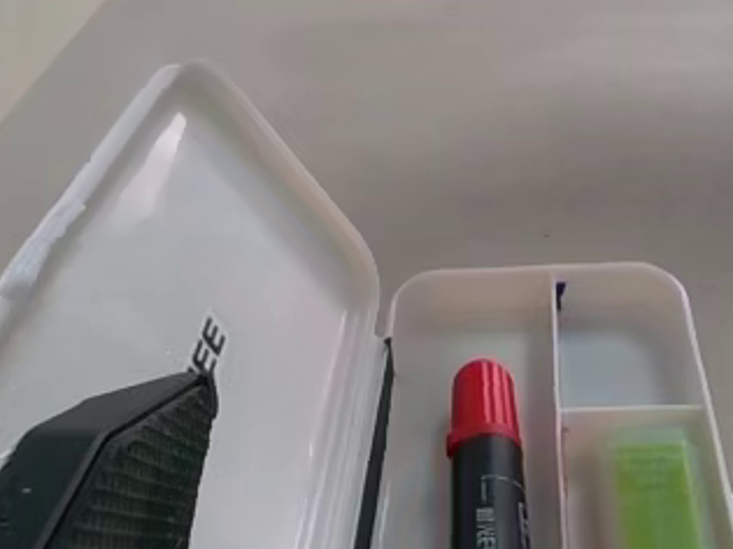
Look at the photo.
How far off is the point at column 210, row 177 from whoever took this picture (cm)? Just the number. 21.8
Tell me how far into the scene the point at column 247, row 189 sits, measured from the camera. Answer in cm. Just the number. 22.9
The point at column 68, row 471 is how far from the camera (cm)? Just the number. 7.2
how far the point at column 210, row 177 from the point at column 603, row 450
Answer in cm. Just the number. 11.3
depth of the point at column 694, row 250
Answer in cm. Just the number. 29.1
